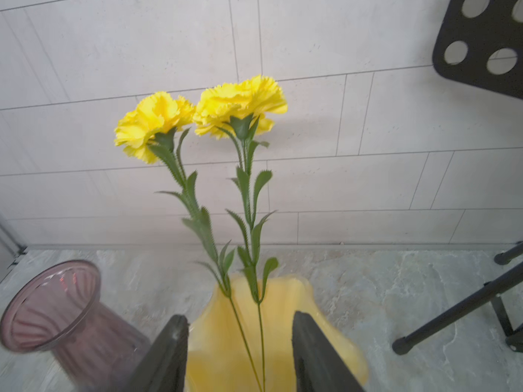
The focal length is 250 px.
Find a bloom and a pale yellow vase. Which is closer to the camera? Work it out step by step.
Bloom: at (255, 97), depth ≈ 18.0 cm
Pale yellow vase: at (218, 360), depth ≈ 22.5 cm
Compare the depths: 18.0 < 22.5
Answer: bloom
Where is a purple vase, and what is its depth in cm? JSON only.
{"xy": [56, 318], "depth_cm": 29.4}
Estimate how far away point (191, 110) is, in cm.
19.9
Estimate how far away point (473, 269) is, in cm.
45.5
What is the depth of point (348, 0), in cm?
30.7
